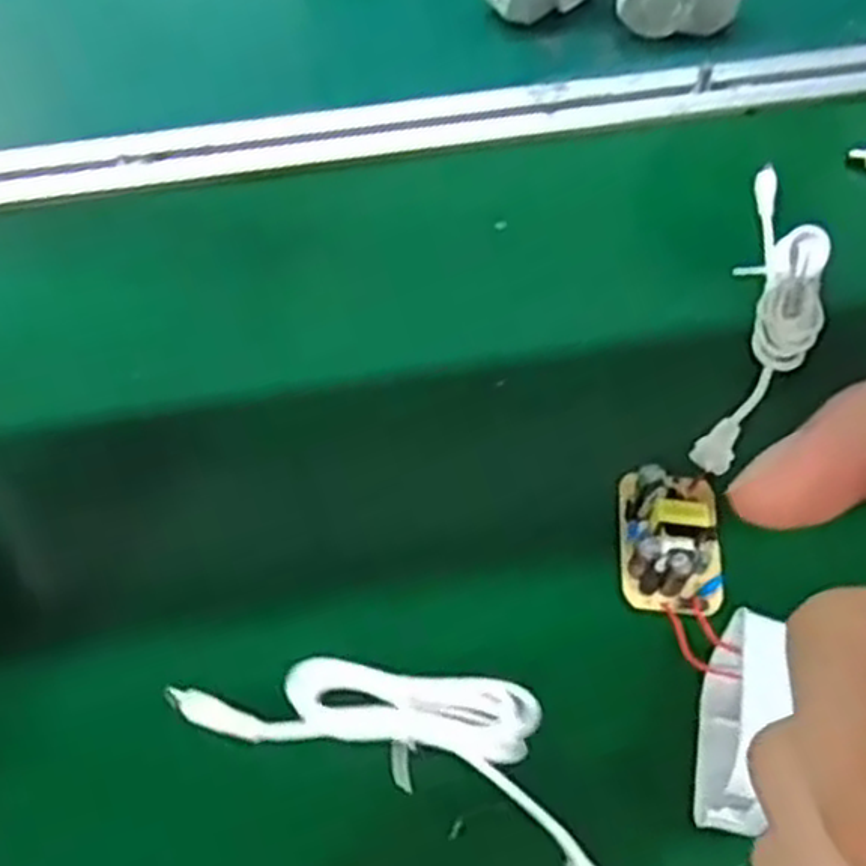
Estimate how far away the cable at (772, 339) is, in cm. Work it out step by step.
Opposite edges: (775, 169), (702, 472)
Actual size ≈ 14.0 cm
Apparent size = sqrt((775 - 702)^2 + (472 - 169)^2) = 312 px
Focal length ≈ 1050 px
Depth = focal length * actual size / apparent size = 1050 * 14.0 / 312 = 47.1 cm
